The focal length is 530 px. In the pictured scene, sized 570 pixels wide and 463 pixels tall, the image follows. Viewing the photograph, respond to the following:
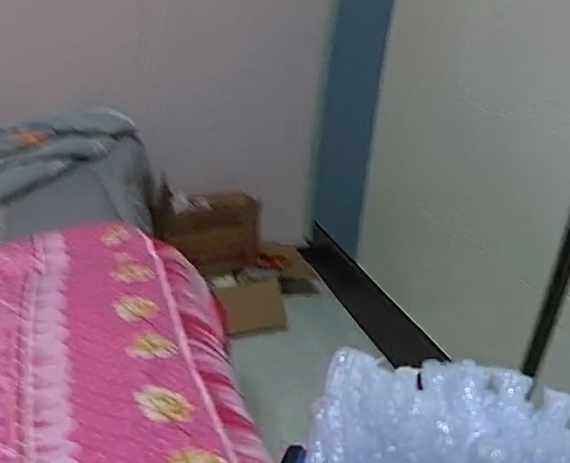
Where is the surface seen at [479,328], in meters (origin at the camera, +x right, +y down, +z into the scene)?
(0.418, 0.206, 1.060)

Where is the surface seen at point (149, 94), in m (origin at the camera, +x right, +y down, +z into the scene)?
(-0.441, -0.439, 1.600)

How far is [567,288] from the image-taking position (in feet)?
2.680

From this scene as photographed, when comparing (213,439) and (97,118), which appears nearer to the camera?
(213,439)

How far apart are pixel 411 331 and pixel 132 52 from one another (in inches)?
46.48

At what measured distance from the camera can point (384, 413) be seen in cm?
7.2

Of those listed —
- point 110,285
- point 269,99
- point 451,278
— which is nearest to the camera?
point 110,285

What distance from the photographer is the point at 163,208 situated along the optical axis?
59.47 inches

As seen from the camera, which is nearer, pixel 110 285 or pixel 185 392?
pixel 185 392

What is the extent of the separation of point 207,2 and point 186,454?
145.5cm

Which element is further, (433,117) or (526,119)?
(433,117)

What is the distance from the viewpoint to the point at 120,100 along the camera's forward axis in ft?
5.169

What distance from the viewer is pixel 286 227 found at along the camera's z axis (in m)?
1.934

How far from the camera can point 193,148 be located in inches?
67.43

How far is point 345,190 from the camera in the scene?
64.95 inches

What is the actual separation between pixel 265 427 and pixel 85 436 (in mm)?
866

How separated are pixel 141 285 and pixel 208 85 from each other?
1125mm

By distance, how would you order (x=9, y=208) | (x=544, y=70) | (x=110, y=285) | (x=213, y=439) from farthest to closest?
(x=9, y=208), (x=544, y=70), (x=110, y=285), (x=213, y=439)

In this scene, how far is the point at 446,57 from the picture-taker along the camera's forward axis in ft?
3.647

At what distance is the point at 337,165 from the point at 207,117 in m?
0.456

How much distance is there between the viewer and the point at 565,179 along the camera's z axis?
2.660 ft

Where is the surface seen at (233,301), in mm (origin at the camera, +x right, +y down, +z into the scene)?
(-153, 200, 1539)

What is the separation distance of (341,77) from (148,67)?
0.610 m
